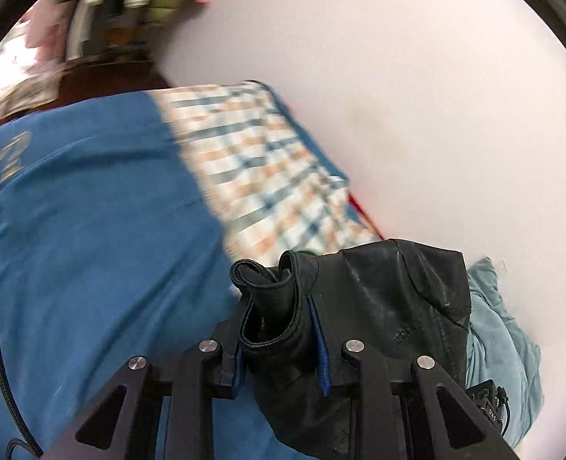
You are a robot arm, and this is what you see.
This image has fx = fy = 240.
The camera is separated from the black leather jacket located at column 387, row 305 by 0.203 meters.
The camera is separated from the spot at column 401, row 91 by 0.648 meters.
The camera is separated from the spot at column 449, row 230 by 0.740 meters.
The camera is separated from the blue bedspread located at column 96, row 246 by 0.266 meters.
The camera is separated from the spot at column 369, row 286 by 0.206 meters.
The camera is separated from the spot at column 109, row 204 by 0.301 meters.
